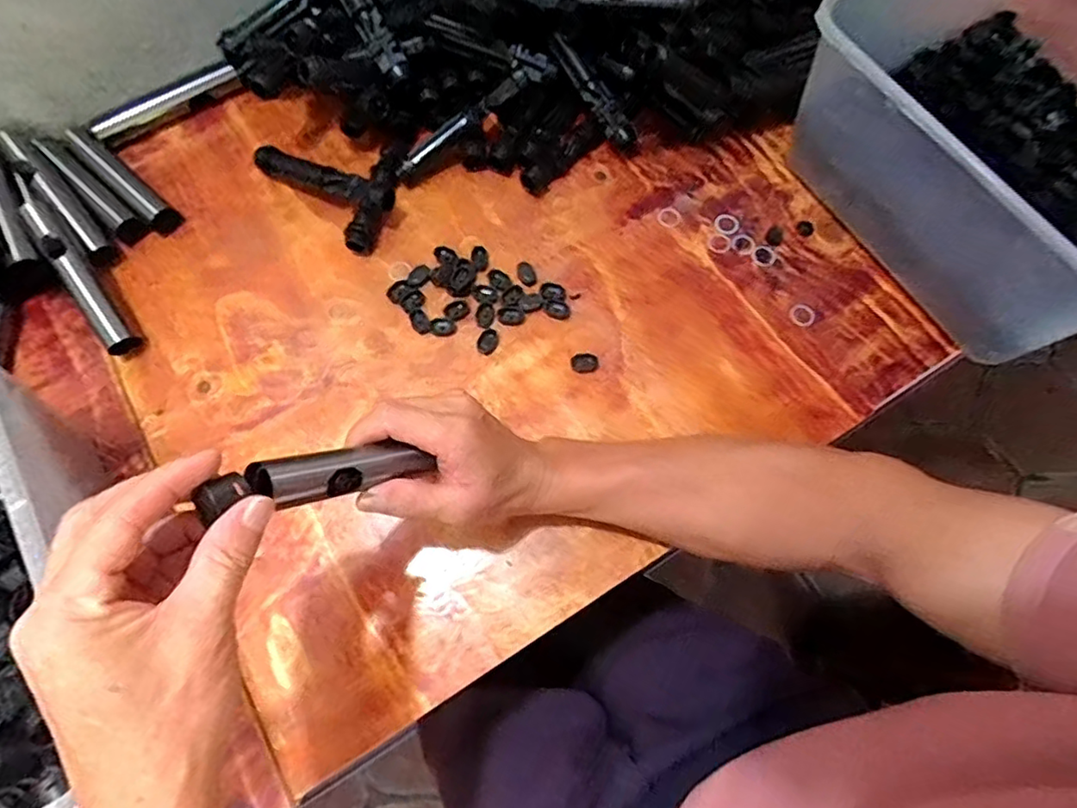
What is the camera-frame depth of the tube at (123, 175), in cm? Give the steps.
Opposite edges: (65, 131), (174, 229)
Physical span parallel to the image plane ≈ 13.3 cm
Span in the image = sqrt((174 - 65)^2 + (229 - 131)^2) = 147 px
Focal length ≈ 600 px
Depth = focal length * physical span / span in the image = 600 * 13.3 / 147 = 54.3 cm
